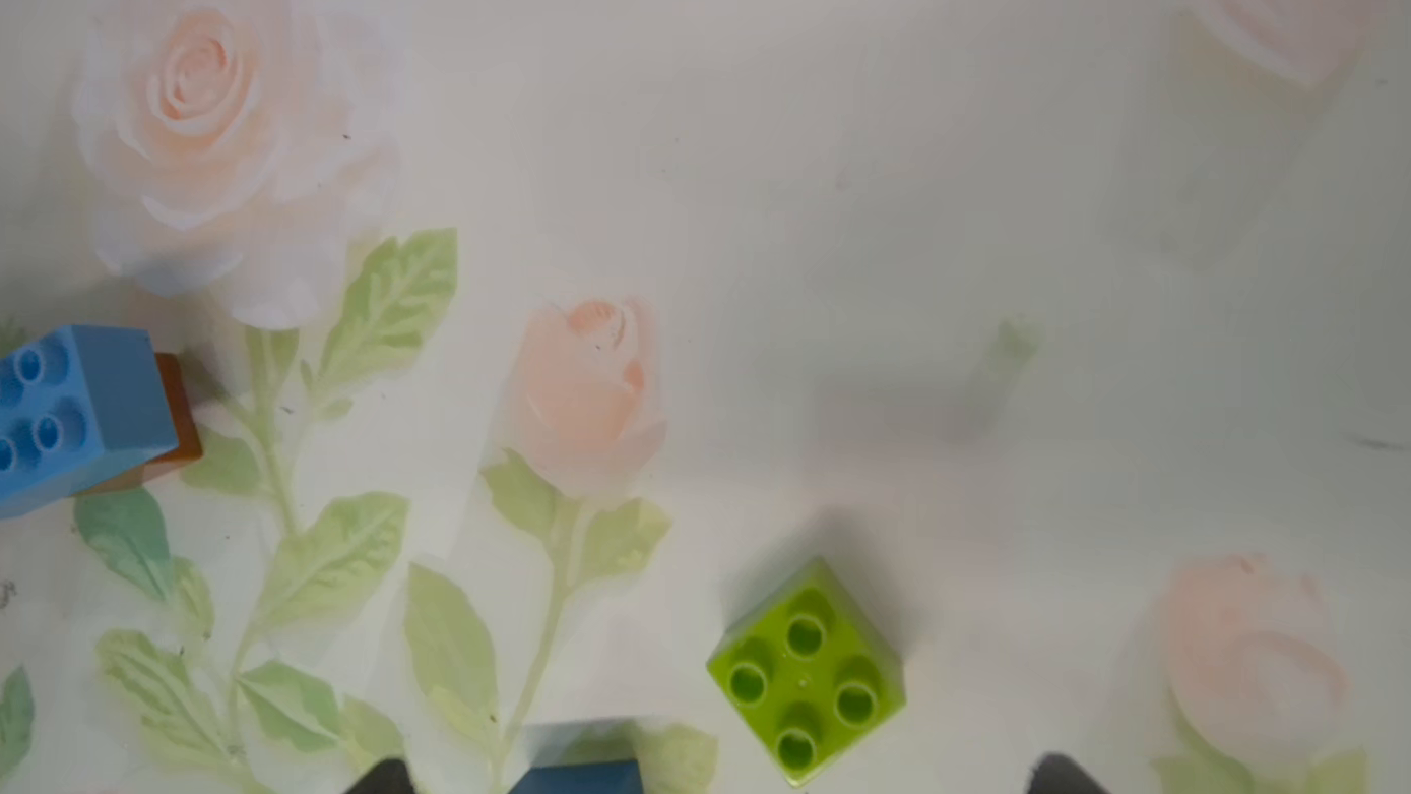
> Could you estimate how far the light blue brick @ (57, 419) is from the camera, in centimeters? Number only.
17.0
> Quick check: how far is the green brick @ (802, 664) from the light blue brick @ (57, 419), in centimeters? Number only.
19.1
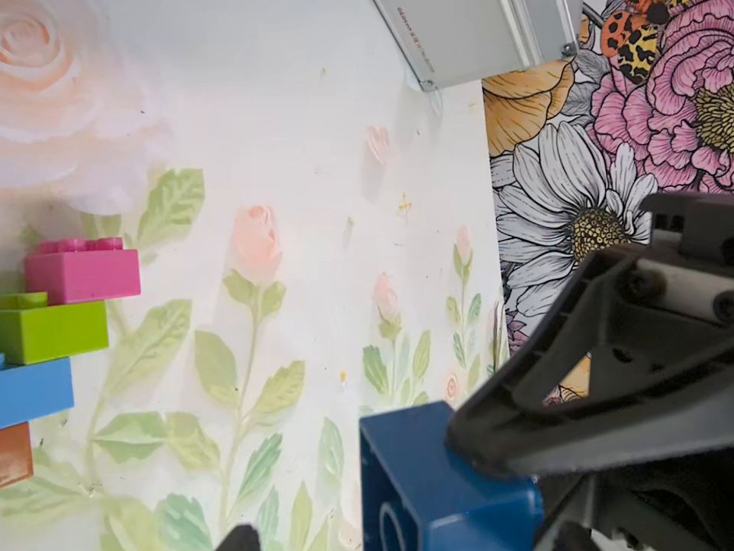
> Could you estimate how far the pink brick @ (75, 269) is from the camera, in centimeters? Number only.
20.7
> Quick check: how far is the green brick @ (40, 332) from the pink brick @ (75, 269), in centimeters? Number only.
2.6
